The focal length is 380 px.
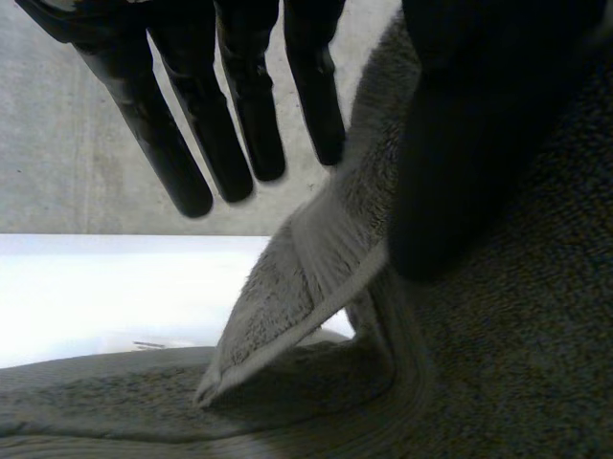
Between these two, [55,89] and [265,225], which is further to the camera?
[265,225]

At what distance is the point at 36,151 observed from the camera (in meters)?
0.521

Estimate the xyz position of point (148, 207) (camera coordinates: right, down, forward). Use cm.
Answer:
(-26.0, -4.2, 61.6)

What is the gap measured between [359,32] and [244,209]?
0.442m

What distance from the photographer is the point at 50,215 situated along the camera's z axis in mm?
541

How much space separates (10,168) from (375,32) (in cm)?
70.6

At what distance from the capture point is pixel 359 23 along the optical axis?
2.520ft

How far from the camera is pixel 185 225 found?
25.73 inches

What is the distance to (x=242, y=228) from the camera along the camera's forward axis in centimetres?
71.5

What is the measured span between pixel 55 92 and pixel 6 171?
12.8 cm

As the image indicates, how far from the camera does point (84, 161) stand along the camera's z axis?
1.820 feet

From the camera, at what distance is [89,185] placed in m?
0.563

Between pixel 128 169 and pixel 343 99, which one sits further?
pixel 343 99

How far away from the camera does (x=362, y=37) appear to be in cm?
78.5

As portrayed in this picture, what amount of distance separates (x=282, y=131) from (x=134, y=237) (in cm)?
33.3

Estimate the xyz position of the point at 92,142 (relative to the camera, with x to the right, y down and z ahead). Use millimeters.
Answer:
(-320, -136, 556)

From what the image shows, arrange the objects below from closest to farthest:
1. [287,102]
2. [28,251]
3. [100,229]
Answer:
1. [28,251]
2. [100,229]
3. [287,102]
